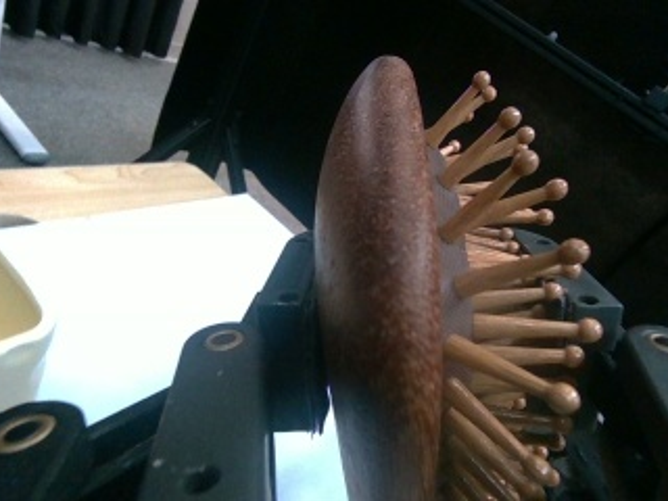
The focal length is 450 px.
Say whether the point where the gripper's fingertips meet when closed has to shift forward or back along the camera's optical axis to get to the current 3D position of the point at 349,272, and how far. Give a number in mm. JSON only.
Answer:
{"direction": "back", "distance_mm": 41}

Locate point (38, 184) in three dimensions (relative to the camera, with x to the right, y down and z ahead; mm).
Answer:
(-274, -61, 448)

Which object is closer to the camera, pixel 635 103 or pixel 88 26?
pixel 635 103

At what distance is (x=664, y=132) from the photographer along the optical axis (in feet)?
2.719

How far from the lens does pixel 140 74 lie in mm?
2149

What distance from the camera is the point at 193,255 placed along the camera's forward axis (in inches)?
17.30

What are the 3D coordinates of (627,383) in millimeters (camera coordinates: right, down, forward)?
(46, 21, 67)

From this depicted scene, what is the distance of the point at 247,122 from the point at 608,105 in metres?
1.064

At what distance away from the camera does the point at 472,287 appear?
83 millimetres

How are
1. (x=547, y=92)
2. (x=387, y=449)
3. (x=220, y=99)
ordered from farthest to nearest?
(x=220, y=99) > (x=547, y=92) > (x=387, y=449)

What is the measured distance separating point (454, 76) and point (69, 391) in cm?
106.8

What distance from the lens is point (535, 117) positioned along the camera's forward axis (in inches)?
39.90

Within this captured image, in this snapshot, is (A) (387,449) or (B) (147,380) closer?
(A) (387,449)

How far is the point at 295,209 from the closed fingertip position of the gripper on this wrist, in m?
1.388

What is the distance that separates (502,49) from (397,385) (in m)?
1.139

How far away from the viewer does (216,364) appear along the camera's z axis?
0.070 meters

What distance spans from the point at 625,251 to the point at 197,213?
3.067 ft

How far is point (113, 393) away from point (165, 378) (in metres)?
0.035

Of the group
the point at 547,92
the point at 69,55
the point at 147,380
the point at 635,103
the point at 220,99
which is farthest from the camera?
the point at 69,55

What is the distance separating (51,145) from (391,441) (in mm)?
1691

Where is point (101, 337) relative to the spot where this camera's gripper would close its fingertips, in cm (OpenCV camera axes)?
(-18.1, 5.3, 21.8)

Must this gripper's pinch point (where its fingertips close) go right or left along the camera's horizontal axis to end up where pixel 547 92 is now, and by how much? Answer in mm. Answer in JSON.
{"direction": "right", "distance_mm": 465}

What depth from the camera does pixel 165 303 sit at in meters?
0.380

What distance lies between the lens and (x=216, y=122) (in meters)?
1.422

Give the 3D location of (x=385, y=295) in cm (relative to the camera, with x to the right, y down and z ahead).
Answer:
(0.8, 0.7, 6.7)

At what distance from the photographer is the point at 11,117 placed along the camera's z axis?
142.2cm

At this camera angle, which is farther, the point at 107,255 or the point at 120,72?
the point at 120,72
